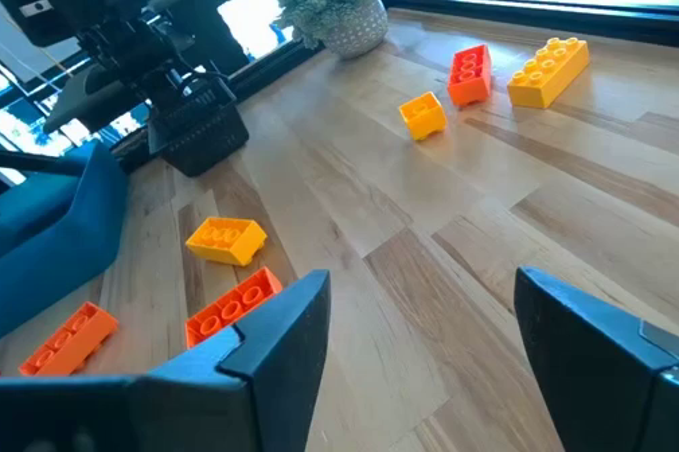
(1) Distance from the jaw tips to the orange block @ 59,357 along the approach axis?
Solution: Approximately 0.170 m.
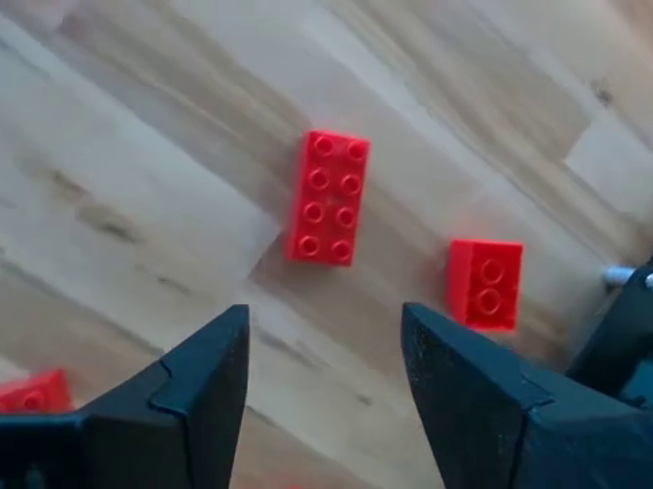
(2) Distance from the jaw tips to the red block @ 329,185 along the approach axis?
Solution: Approximately 0.117 m.
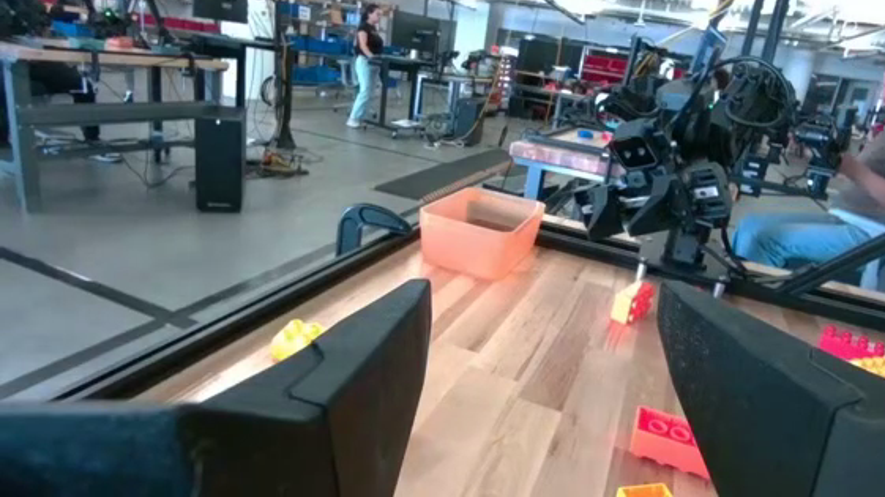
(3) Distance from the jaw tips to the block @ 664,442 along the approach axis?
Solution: Approximately 0.191 m.
